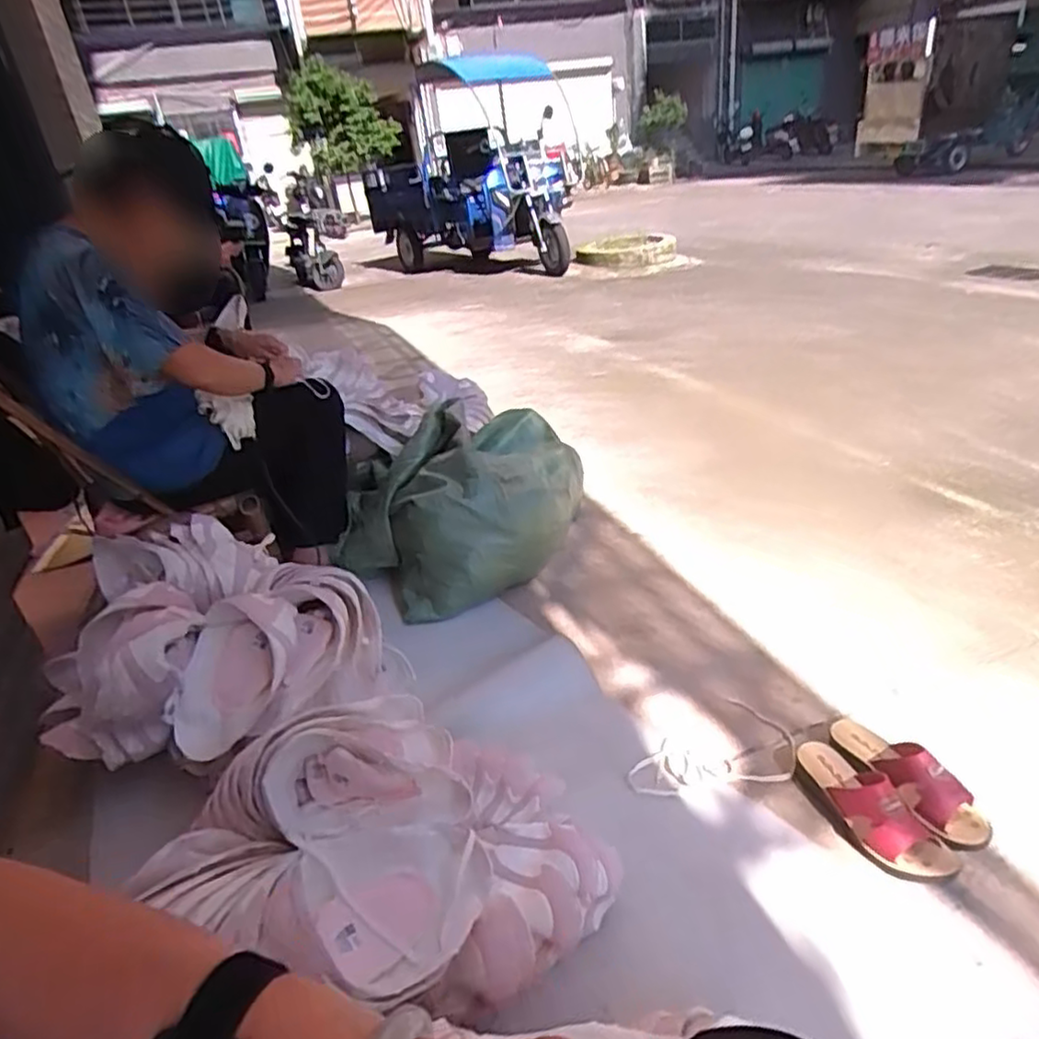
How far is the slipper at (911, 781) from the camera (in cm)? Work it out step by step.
Edges: (844, 717), (990, 843)
Actual size across the view ≈ 26.8 cm
Apparent size = √((990 - 844)² + (843 - 717)²) = 193 px
Focal length ≈ 680 px
Distance from the camera = focal length · actual size / apparent size = 680 · 26.8 / 193 = 94.4 cm
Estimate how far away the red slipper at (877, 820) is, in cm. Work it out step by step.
Edges: (807, 742), (932, 882)
Actual size across the view ≈ 24.9 cm
Apparent size = √((932 - 807)² + (882 - 742)²) = 188 px
Distance from the camera = focal length · actual size / apparent size = 680 · 24.9 / 188 = 90.1 cm
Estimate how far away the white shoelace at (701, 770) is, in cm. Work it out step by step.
Edges: (627, 773), (794, 754)
Actual size across the view ≈ 25.3 cm
Apparent size = √((794 - 627)² + (773 - 754)²) = 168 px
Distance from the camera = focal length · actual size / apparent size = 680 · 25.3 / 168 = 102.4 cm
